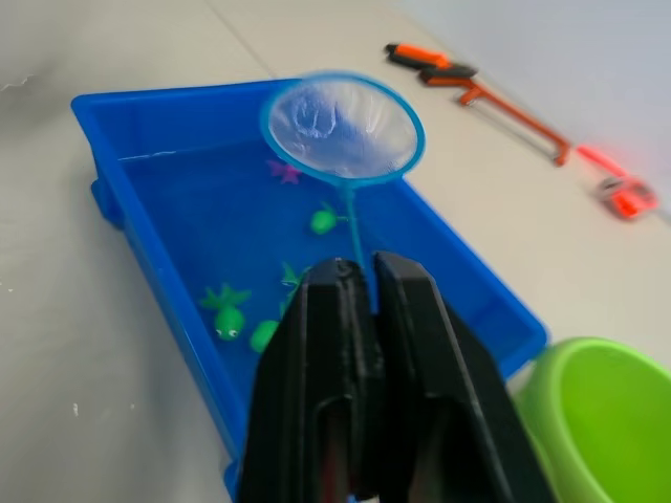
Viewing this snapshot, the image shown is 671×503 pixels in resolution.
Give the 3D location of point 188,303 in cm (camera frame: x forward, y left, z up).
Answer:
(21.2, 7.6, -2.9)

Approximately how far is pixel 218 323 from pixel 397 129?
16.5cm

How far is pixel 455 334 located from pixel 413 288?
0.036 ft

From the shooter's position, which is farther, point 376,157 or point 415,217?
point 415,217

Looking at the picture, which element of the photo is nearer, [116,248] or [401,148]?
[401,148]

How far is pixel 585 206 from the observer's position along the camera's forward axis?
1.851ft

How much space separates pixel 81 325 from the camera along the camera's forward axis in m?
0.266

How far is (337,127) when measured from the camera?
196 millimetres

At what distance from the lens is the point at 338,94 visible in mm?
198

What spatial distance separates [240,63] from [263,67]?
0.030 meters

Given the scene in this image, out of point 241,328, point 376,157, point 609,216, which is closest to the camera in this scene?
point 376,157

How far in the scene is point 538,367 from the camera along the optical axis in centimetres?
24.7

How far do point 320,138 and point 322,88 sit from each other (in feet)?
0.082

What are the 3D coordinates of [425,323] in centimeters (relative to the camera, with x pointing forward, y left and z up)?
(6.6, -1.4, -1.2)

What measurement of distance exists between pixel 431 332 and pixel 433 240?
0.847 feet

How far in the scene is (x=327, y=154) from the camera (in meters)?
0.190

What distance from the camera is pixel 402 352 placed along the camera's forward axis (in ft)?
0.208

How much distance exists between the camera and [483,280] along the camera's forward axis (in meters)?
0.293

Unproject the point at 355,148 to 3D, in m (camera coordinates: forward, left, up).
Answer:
(0.194, -0.010, 0.047)

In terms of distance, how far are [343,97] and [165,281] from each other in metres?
0.131

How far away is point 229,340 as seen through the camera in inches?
10.51

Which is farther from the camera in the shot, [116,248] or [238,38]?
[238,38]

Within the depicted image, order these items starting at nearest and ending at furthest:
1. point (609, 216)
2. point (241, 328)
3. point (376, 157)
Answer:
point (376, 157), point (241, 328), point (609, 216)
